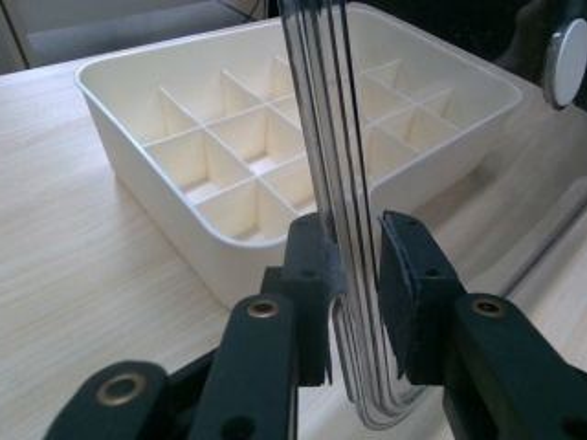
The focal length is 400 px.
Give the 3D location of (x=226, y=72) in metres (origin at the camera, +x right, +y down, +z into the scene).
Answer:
(-0.056, -0.125, 0.339)

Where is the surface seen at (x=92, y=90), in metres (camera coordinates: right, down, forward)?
(-0.135, -0.087, 0.276)

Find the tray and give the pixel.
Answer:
(138,138)

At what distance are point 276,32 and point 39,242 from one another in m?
0.254

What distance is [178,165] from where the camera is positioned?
0.289 m

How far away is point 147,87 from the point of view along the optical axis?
1.008ft

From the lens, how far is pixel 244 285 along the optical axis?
215 mm

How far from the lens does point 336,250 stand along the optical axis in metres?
0.088

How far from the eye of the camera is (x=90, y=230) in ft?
0.901

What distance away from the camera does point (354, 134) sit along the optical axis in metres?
0.080

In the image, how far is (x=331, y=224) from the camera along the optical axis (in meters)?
0.086

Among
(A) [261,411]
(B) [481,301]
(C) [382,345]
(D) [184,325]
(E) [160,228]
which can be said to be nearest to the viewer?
(A) [261,411]

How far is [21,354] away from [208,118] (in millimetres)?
225

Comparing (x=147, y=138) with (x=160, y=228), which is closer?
(x=160, y=228)

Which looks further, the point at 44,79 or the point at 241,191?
the point at 44,79

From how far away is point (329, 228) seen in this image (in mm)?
86

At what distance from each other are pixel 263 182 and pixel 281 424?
20.9cm

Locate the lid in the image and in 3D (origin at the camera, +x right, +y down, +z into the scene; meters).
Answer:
(331, 110), at (0.007, -0.021, 0.077)

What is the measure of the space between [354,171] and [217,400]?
50 millimetres
